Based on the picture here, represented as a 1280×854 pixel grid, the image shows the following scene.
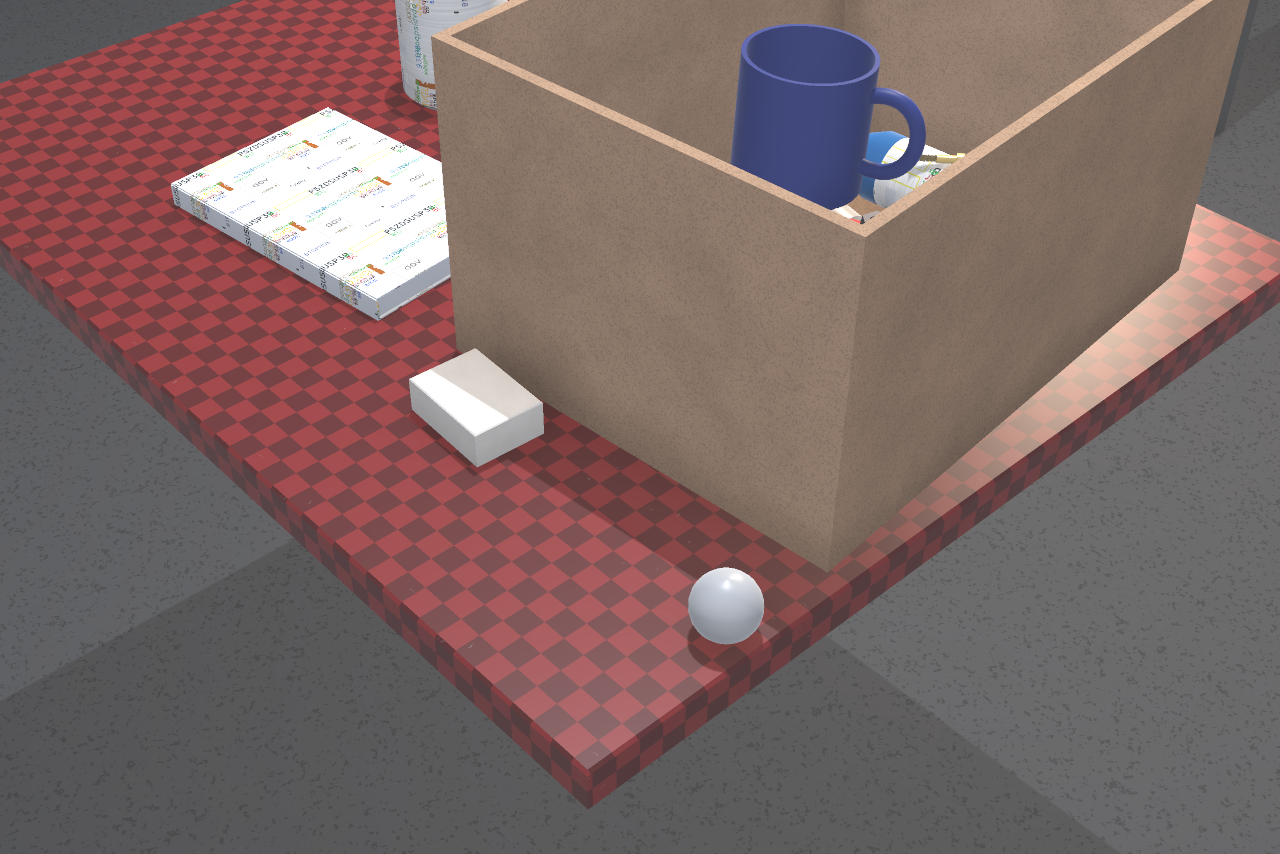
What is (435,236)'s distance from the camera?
112.4cm

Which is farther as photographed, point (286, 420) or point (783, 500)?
point (286, 420)

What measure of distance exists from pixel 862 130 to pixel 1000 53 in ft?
0.66

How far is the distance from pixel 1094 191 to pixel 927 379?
16.6 centimetres

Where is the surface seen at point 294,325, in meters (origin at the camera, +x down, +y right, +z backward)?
(-0.067, -0.227, -1.073)

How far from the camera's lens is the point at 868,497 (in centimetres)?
89.7

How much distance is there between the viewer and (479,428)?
3.131 feet

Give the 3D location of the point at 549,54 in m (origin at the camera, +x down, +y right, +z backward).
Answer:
(-0.225, -0.055, -0.984)

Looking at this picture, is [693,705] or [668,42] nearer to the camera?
[693,705]

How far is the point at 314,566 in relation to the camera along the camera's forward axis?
1914mm

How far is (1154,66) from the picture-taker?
3.059ft

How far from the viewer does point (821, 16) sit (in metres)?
1.19

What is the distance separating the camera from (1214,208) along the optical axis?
252.5 cm

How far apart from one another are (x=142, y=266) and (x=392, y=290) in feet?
0.61

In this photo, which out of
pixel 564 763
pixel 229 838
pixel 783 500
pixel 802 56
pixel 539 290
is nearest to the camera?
pixel 564 763

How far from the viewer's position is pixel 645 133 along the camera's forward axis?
83.2cm

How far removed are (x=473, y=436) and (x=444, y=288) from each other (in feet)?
0.62

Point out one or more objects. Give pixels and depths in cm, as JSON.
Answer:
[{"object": "mug", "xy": [814, 118], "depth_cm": 96.6}, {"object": "book", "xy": [332, 209], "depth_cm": 115.0}]
